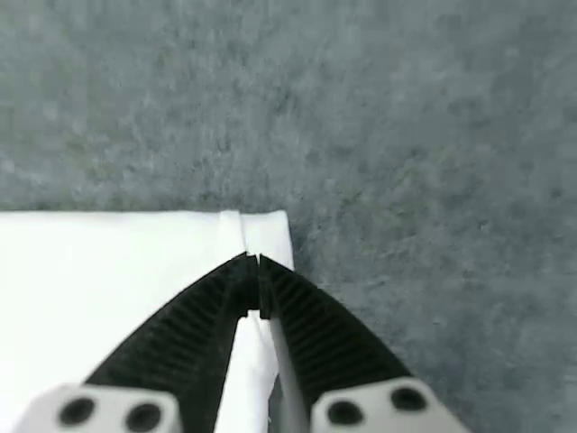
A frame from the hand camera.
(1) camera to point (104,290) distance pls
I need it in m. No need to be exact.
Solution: It's about 0.17 m away.
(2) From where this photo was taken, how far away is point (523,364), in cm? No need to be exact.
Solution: Looks like 19 cm.
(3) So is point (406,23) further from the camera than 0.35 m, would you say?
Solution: No
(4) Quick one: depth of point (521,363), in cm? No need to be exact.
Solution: Somewhere near 19 cm.
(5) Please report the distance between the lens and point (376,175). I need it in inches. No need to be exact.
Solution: Approximately 7 in.
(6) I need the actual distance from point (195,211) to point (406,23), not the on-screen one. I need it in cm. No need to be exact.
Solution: Close to 12 cm.
